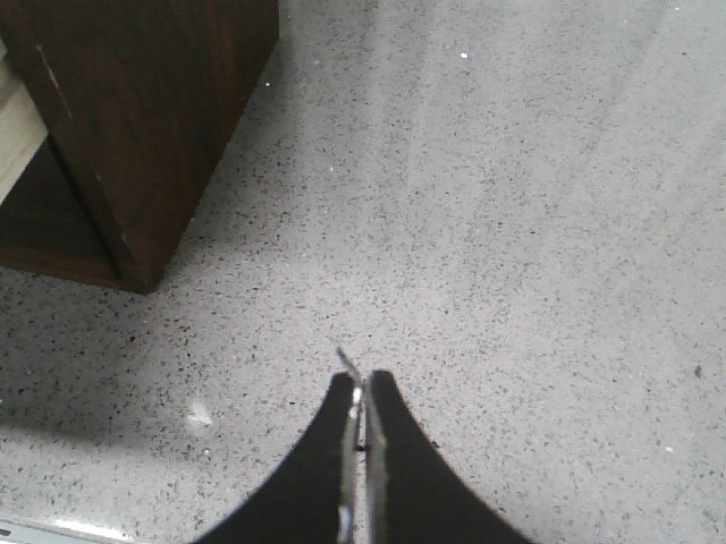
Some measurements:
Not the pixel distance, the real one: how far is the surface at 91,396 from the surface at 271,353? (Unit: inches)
3.4 inches.
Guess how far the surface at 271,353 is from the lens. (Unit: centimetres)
29.0 centimetres.
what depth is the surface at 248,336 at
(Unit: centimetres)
29.5 centimetres.
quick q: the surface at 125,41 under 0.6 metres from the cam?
Yes.
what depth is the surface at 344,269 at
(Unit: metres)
0.324 metres.
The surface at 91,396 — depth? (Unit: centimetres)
27.1 centimetres.
